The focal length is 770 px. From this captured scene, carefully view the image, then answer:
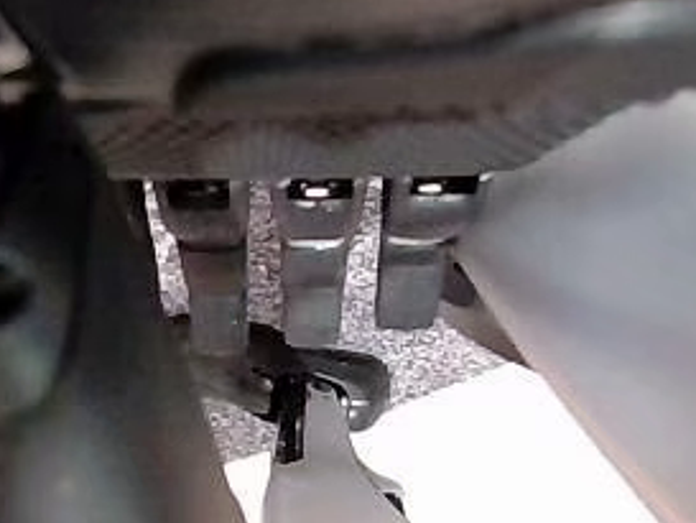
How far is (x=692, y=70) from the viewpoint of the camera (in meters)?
0.068

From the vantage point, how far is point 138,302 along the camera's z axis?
0.064 m

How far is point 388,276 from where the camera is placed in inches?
6.18

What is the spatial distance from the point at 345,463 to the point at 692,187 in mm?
451

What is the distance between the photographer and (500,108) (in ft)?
0.231

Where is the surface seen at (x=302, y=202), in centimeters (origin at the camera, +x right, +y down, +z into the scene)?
(-0.8, -1.0, 13.3)

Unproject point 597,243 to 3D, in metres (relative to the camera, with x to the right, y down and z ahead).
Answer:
(0.042, -0.002, 0.141)

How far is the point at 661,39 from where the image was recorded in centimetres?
6.3

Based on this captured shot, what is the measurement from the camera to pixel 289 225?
14.5cm

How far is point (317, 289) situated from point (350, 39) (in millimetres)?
111

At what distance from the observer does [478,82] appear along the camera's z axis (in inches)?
2.56

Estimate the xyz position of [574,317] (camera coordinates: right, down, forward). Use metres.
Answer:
(0.039, 0.010, 0.140)

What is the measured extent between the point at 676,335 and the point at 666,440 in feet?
0.058

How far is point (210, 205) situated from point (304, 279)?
4.2cm

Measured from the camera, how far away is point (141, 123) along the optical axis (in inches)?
2.84

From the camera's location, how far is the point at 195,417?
2.89 inches

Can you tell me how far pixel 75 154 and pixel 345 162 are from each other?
3.7 centimetres

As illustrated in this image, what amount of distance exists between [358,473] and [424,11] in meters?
0.507
